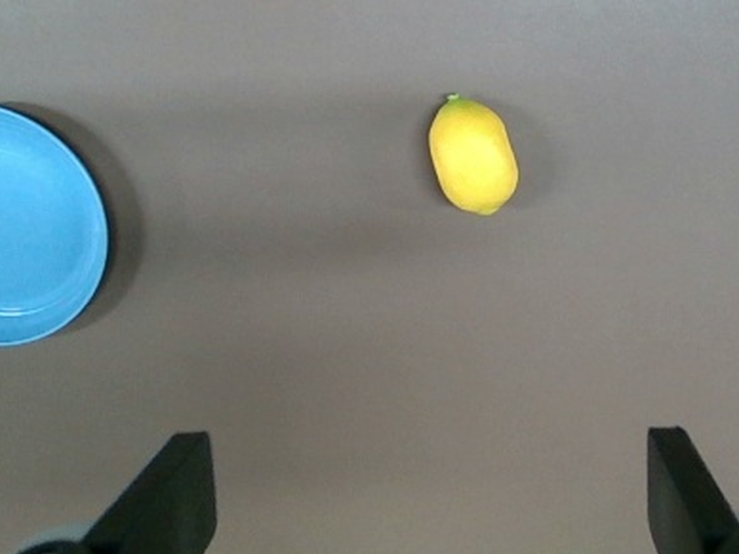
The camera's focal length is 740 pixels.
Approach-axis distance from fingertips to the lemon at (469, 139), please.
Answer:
372 mm
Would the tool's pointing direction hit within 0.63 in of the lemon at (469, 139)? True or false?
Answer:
false
